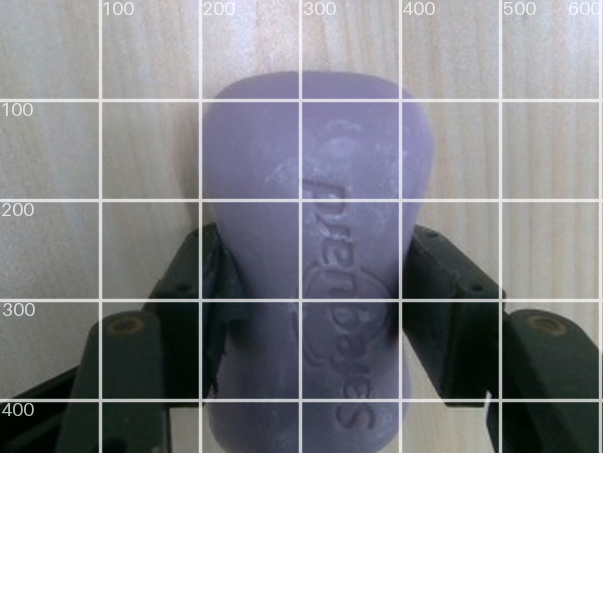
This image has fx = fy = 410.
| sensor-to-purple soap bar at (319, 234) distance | 7.6 cm. |
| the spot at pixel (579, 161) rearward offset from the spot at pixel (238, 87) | 6.3 cm. |
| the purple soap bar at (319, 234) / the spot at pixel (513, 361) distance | 3.7 cm. |
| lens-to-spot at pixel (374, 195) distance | 7.5 cm. |
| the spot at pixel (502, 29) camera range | 11.8 cm. |
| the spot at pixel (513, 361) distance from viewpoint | 6.6 cm. |
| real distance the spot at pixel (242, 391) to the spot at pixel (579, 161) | 13.0 cm. |
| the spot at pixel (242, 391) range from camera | 8.5 cm. |
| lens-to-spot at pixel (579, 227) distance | 14.8 cm. |
